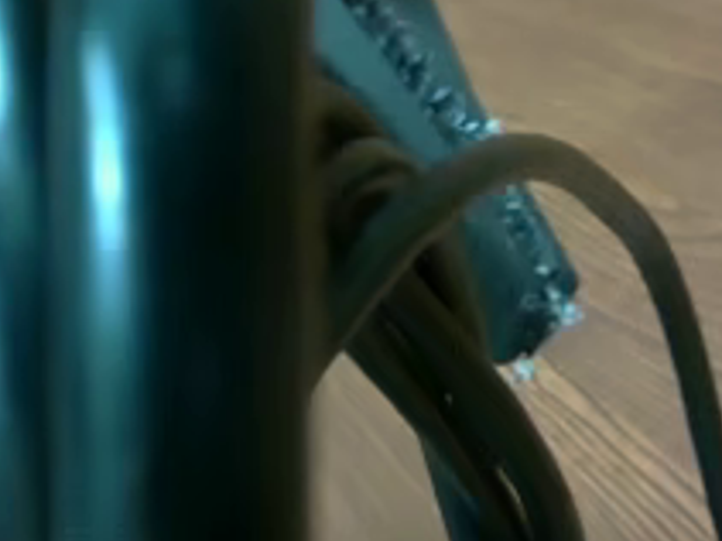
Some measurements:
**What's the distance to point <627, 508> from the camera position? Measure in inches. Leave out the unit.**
22.3

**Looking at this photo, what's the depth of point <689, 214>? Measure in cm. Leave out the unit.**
68.1

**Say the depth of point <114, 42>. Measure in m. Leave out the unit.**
0.050

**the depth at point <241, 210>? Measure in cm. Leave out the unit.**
5.2

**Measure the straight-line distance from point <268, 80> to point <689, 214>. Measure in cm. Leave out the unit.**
65.5

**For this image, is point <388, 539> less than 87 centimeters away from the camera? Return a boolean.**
true

